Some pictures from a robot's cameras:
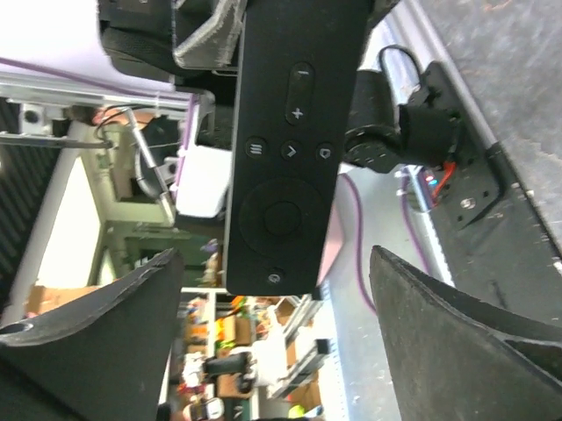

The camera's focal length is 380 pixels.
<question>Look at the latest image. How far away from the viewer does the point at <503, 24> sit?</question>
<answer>It's 35.0 centimetres away.</answer>
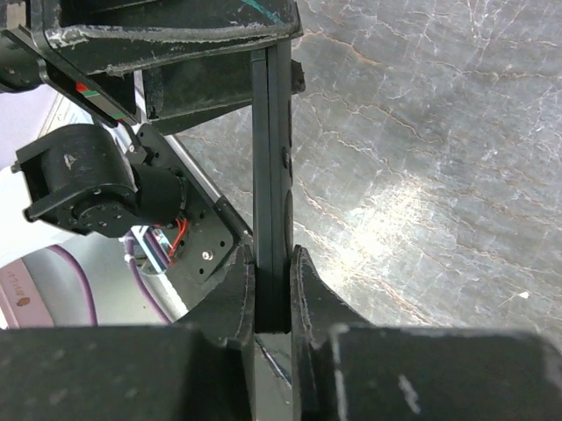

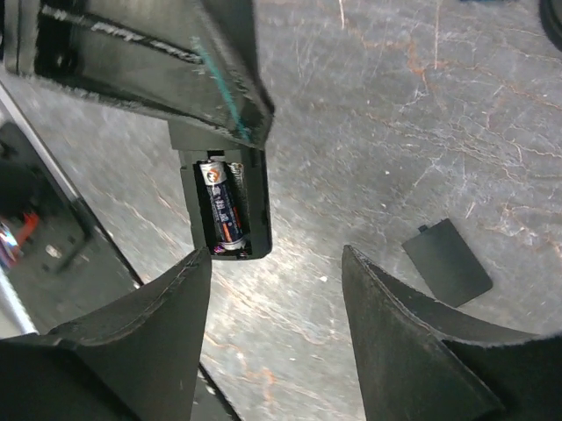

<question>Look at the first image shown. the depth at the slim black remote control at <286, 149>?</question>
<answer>Approximately 12.7 centimetres.</answer>
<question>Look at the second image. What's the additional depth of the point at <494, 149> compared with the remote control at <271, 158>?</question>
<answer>Depth difference is 12.9 centimetres.</answer>
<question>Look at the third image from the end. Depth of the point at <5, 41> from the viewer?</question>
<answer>It's 59.9 centimetres away.</answer>
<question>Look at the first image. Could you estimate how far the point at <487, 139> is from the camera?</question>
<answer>I'd say 35.9 centimetres.</answer>
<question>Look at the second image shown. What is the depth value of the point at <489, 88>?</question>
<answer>It's about 25.8 centimetres away.</answer>
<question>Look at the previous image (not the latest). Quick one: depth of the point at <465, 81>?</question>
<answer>That's 26.7 centimetres.</answer>
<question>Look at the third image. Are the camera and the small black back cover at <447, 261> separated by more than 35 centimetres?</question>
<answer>no</answer>
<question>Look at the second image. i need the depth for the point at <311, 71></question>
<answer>Somewhere near 33.5 centimetres.</answer>
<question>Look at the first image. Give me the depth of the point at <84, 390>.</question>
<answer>That's 7.2 centimetres.</answer>
